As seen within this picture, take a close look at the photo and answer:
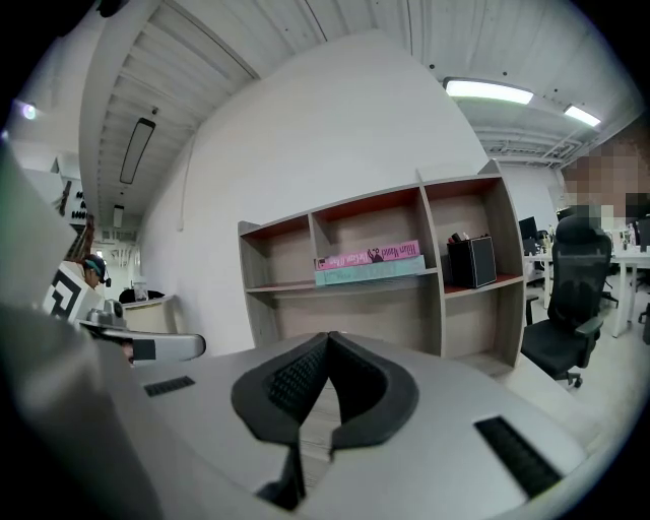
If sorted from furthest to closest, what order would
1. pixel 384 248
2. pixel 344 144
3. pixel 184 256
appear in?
pixel 184 256 > pixel 344 144 > pixel 384 248

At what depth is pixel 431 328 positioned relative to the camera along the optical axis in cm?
39.8

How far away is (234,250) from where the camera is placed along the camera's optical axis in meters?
0.806

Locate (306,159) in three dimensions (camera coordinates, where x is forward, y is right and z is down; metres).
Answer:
(0.628, -0.095, -0.453)

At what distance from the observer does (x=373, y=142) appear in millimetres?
517

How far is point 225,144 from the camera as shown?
894mm

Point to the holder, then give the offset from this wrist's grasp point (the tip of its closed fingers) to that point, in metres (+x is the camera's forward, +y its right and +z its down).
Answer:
[469, 260], offset (0.180, 0.346, -0.049)

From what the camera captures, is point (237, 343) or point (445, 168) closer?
point (445, 168)

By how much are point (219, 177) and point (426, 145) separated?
1.230 meters

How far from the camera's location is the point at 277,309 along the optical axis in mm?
626

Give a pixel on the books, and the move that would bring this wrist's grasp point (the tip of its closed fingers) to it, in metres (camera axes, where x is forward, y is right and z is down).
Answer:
(368, 262), offset (0.215, 0.095, -0.045)

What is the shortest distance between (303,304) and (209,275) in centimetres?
78.7

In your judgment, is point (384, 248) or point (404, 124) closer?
point (384, 248)

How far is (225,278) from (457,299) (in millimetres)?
1121

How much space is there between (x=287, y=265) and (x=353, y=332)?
36.4 centimetres

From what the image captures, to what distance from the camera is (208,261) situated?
909 mm

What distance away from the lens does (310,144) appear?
0.621 metres

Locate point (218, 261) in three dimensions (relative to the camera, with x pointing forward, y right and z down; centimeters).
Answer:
(86.1, -68.9, 1.7)

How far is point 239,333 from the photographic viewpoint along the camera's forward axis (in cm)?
80.0
